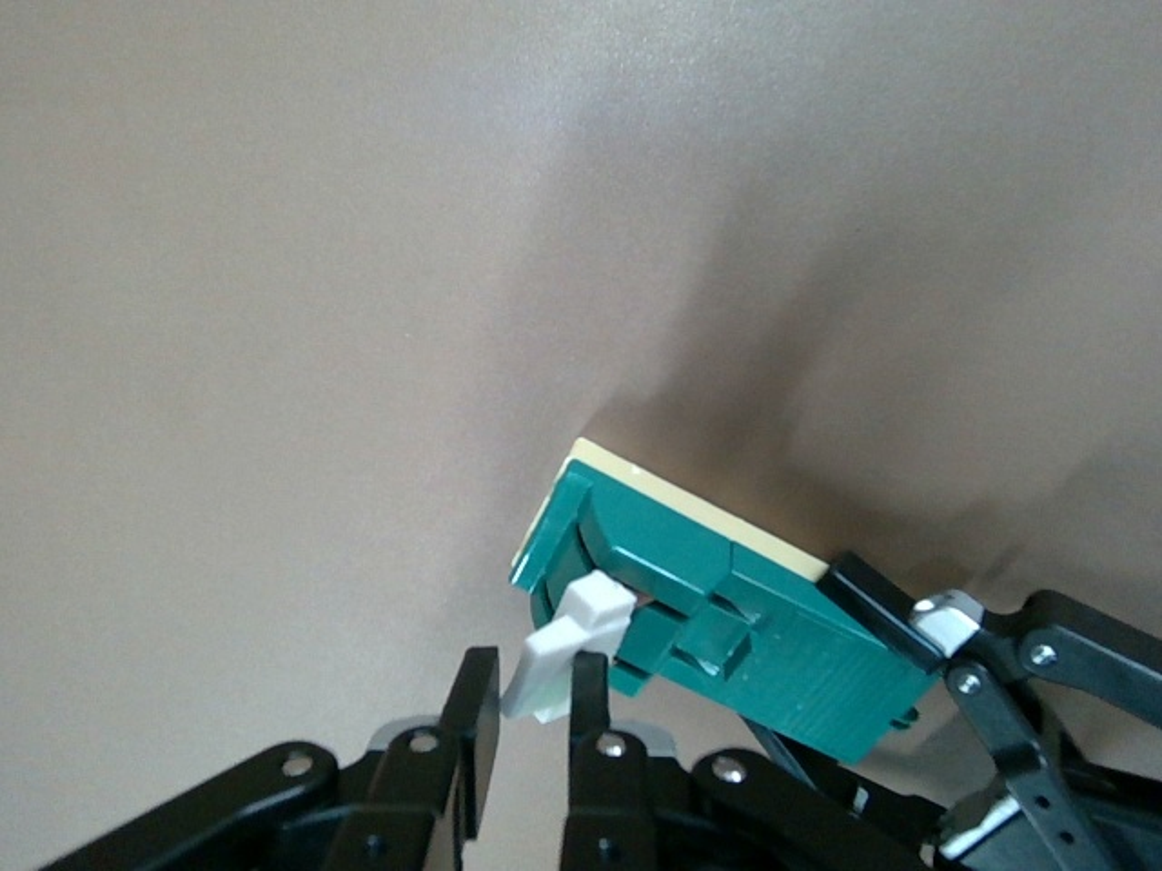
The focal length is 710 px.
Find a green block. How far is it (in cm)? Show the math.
Position in the image: (736, 625)
Endpoints: (532, 529), (907, 721)
Size in the image = √((907 − 532)² + (721 − 529)²) = 421 px
Real size ≈ 12.1 cm
Depth = focal length × real size / size in the image = 710 × 12.1 / 421 = 20.4 cm
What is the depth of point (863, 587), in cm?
19.5
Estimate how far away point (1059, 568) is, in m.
0.202
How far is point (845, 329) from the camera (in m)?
0.188
